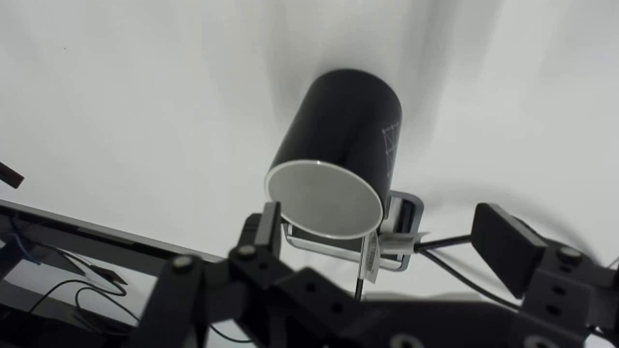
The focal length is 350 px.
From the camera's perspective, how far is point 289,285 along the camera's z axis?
9.2 cm

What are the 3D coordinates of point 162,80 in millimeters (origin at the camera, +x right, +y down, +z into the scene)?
(-140, -89, 339)

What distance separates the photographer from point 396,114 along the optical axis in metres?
0.27

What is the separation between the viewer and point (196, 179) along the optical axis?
0.45m

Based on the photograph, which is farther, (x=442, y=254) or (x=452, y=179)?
(x=442, y=254)

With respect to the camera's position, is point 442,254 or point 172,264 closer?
point 172,264

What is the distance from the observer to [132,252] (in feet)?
2.69

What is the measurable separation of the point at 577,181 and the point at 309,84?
0.23 metres

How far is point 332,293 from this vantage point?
90 millimetres

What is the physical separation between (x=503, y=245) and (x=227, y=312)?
4.15 inches

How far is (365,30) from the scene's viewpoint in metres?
0.24

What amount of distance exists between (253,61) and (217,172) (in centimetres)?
17.5

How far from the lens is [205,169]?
42.9cm

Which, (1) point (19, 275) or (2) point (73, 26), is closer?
(2) point (73, 26)

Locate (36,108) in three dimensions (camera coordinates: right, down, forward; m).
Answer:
(-0.338, -0.081, 0.440)

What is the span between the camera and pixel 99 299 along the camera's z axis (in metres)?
1.17

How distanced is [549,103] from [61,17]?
0.40 m

